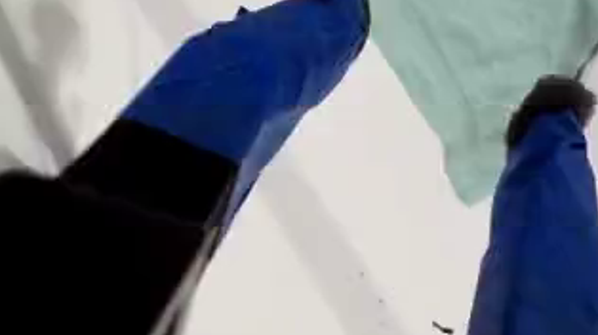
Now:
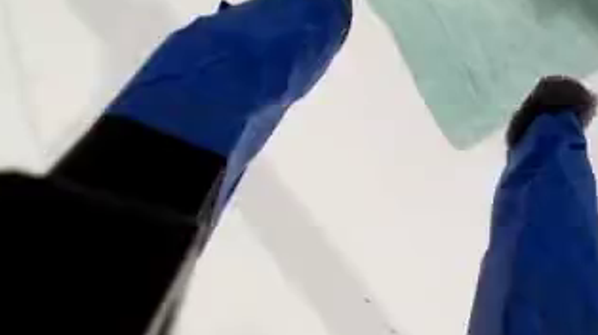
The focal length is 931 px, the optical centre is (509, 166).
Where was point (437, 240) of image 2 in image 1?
[409, 191]
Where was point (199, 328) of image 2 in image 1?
out of view
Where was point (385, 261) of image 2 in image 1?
[374, 225]
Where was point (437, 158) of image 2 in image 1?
[407, 111]
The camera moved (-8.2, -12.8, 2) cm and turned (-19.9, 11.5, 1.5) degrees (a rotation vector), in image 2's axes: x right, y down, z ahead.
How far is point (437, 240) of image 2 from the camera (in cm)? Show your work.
Match in image 1: (409, 191)
Lens distortion: small
Corrected for the turn = (409, 191) rotated by (19.9, -11.5, -1.5) degrees = (196, -145)
Disparity in y = -145 - 240 = -385 px
Pixels from centre = -145 - 166 = -311 px
Depth = (focal length * move down - pixels from centre * move ahead) / disparity = (931 * (-12.8) - (-311) * 2) / (-385) = (-11916.8 - (-622)) / (-385) = -11294.8 / (-385) = 29.3 cm
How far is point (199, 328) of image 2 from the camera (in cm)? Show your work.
Match in image 1: out of view, so can't triangulate
Depth ≈ 38.3 cm
